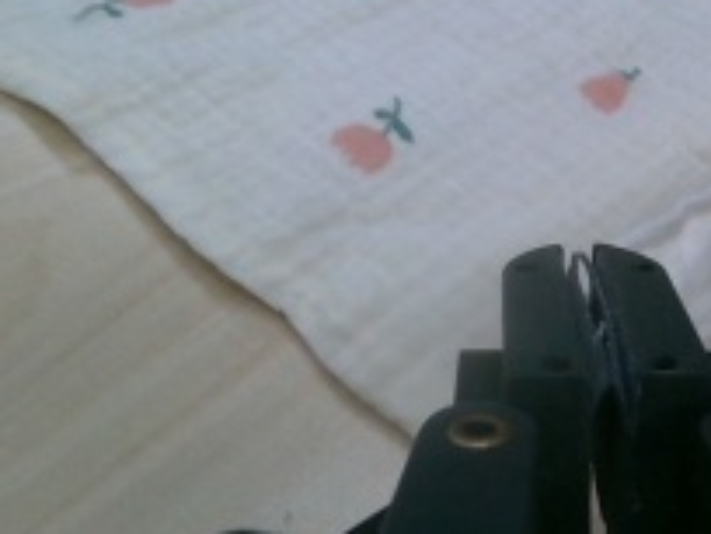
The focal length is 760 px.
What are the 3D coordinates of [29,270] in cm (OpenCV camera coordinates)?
(-7.1, 0.1, 18.5)

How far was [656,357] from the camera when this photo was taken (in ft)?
0.248

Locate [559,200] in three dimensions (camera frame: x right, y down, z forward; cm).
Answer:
(5.4, -1.8, 19.5)

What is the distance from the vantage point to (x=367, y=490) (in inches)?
6.00

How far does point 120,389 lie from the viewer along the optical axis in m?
0.167

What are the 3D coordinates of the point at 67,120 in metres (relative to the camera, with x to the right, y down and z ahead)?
(-0.072, -0.038, 0.212)

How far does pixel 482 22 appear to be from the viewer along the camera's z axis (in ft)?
0.804

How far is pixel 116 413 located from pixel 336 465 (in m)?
0.045

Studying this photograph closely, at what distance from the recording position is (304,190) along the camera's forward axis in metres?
0.200

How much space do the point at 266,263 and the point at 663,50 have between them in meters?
0.150

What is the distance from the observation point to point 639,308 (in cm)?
8.6

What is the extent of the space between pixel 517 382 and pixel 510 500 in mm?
18

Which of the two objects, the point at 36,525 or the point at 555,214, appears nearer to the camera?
the point at 36,525

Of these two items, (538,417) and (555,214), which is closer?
(538,417)

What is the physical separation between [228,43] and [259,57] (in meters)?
0.011

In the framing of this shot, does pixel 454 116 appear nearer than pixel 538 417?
No

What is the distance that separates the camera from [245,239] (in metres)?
0.189

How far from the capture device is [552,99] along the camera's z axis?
0.220 m

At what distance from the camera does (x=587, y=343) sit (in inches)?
3.25

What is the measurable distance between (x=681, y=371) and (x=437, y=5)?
0.668 ft

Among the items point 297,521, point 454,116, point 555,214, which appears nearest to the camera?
point 297,521

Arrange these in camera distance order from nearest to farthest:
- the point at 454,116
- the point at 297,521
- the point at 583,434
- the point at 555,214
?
the point at 583,434 → the point at 297,521 → the point at 555,214 → the point at 454,116
